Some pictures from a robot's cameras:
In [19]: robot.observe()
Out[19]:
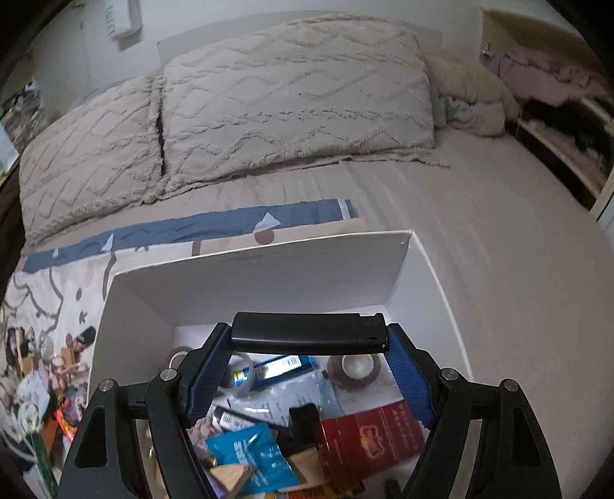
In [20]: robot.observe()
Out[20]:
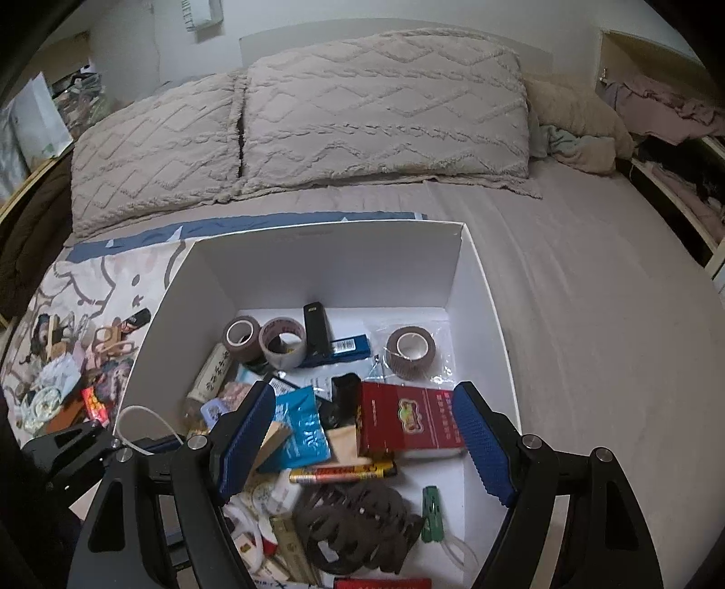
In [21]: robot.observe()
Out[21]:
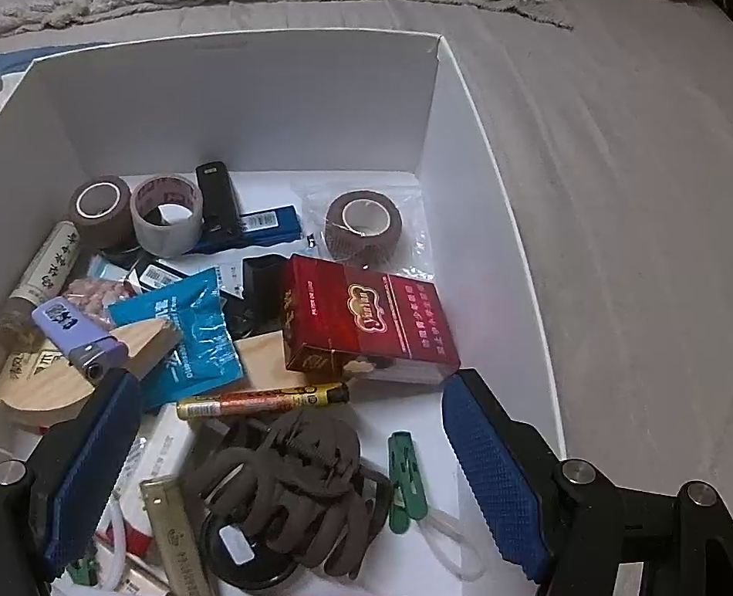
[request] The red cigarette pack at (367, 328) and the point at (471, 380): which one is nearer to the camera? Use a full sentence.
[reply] Measured from the camera, the closer of the red cigarette pack at (367, 328) and the point at (471, 380) is the point at (471, 380).
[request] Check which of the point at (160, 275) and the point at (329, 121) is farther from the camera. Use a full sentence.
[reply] Seen from the camera, of the point at (160, 275) and the point at (329, 121) the further one is the point at (329, 121).
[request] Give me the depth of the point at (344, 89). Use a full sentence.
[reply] The z-distance from the camera to the point at (344, 89) is 27.3 centimetres.
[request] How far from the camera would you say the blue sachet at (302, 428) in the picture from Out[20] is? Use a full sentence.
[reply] Relative to the camera, the blue sachet at (302, 428) in the picture from Out[20] sits at a depth of 20.3 centimetres.
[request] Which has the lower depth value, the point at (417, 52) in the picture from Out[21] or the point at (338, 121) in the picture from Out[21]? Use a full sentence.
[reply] Looking at the point at (417, 52) in the picture from Out[21] and the point at (338, 121) in the picture from Out[21], the camera sits closer to the point at (417, 52) in the picture from Out[21].
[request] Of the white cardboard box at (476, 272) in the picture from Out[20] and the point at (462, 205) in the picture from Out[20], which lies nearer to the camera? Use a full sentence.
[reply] Of the white cardboard box at (476, 272) in the picture from Out[20] and the point at (462, 205) in the picture from Out[20], nearest the camera position is the white cardboard box at (476, 272) in the picture from Out[20].
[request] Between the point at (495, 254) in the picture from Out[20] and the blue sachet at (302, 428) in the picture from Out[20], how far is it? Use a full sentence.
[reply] Taking depth into account, the blue sachet at (302, 428) in the picture from Out[20] and the point at (495, 254) in the picture from Out[20] are 34.9 centimetres apart.
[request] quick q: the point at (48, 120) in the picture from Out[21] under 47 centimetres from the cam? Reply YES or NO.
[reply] YES.
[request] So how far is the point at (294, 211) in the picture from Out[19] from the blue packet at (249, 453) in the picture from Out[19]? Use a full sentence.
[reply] A straight line from the point at (294, 211) in the picture from Out[19] to the blue packet at (249, 453) in the picture from Out[19] would be 29.7 centimetres long.
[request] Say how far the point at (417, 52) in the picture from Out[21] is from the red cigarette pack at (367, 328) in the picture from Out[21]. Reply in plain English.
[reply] Straight-line distance, the point at (417, 52) in the picture from Out[21] to the red cigarette pack at (367, 328) in the picture from Out[21]: 16.1 centimetres.
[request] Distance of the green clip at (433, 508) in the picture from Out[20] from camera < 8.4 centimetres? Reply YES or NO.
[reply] NO.
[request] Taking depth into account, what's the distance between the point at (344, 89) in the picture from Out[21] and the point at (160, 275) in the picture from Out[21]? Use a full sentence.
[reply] As the crow flies, the point at (344, 89) in the picture from Out[21] to the point at (160, 275) in the picture from Out[21] is 15.7 centimetres.
